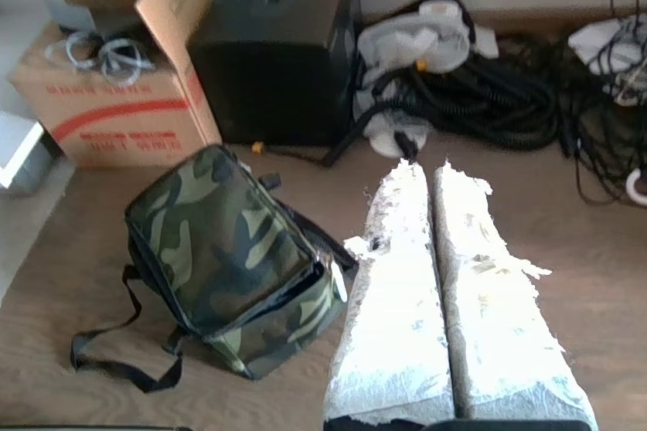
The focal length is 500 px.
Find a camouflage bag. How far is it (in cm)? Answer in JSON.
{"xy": [240, 263], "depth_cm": 66.8}
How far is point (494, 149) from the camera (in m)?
1.02
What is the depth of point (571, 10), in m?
1.22
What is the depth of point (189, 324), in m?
0.62
